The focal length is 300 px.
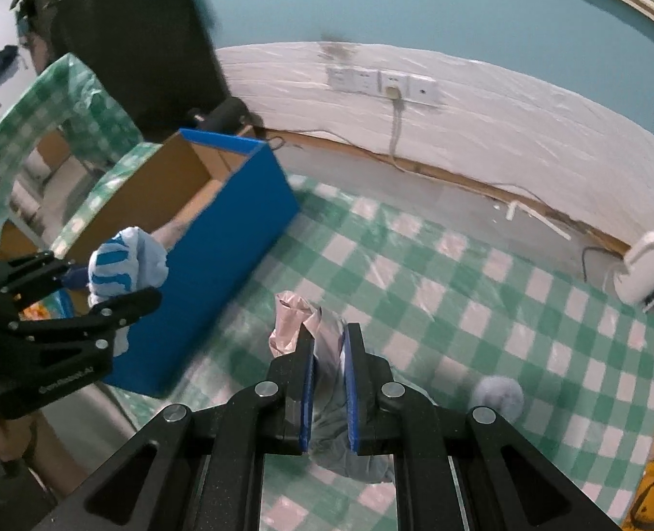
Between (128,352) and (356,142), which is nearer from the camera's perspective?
(128,352)

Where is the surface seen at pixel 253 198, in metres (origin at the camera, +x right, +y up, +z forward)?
(-0.078, 0.071, 0.305)

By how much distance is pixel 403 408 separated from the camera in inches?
2.63

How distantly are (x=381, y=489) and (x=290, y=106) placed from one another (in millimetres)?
1100

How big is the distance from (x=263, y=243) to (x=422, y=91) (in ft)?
2.094

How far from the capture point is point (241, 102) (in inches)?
38.38

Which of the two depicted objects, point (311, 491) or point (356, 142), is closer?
point (311, 491)

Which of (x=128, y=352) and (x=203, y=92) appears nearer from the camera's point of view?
(x=128, y=352)

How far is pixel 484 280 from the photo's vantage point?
0.306 m

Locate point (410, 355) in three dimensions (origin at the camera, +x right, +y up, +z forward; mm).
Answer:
(87, -93, 292)

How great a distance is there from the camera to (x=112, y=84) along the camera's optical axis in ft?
2.050

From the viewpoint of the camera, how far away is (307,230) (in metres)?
0.368

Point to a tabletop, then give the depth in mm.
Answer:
[511,312], 285 mm

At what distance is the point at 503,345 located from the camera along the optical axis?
275 millimetres

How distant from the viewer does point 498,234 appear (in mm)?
752

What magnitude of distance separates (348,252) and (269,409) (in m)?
0.290

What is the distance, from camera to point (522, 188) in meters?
0.729

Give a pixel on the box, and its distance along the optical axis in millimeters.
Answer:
(226, 244), 299 millimeters

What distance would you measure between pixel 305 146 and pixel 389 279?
89.2 cm
